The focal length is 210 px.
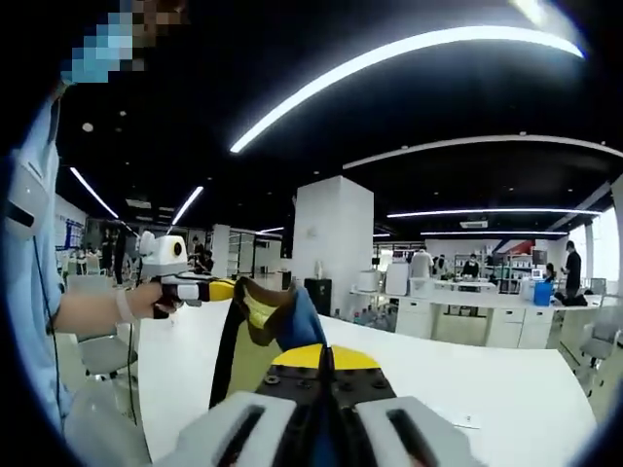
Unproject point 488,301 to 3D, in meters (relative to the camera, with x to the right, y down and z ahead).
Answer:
(1.993, 0.622, 1.824)

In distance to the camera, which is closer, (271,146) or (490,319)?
(490,319)

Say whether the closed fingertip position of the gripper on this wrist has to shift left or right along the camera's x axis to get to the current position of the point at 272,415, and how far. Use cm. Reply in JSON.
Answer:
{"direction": "left", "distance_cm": 2.7}

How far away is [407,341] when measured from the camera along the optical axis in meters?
0.916

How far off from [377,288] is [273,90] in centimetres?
270.2

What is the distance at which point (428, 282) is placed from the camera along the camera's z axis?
213.5 cm

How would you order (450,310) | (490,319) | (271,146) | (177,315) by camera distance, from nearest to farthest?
(177,315)
(490,319)
(271,146)
(450,310)

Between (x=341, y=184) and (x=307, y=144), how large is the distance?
2.725 feet

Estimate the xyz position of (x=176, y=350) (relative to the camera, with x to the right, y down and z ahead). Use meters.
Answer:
(-0.565, 0.392, 0.574)

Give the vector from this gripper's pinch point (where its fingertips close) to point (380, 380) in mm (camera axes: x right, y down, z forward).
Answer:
(12, -2, -59)

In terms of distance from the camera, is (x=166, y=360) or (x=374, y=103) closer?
(x=166, y=360)

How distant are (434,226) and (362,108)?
4.745m

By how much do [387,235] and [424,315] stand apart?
3.897 meters

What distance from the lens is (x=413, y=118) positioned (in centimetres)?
185.1

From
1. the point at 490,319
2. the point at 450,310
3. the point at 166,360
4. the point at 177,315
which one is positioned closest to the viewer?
the point at 166,360

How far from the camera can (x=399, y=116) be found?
1875mm

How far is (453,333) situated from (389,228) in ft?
11.582

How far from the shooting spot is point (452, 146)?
2185mm

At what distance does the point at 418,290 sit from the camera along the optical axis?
220.1 centimetres

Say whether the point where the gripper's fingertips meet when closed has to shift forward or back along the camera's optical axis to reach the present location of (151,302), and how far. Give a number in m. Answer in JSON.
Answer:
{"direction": "forward", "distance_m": 0.107}

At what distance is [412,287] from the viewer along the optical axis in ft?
7.378

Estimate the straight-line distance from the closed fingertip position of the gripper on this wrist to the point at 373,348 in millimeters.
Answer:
849

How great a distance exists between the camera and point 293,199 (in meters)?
4.265

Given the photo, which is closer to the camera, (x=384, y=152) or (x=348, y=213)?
(x=384, y=152)

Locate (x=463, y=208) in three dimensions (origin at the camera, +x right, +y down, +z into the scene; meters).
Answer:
(3.301, -0.956, 3.918)

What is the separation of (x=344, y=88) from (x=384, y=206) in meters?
3.605

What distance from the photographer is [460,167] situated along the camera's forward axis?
2622 millimetres
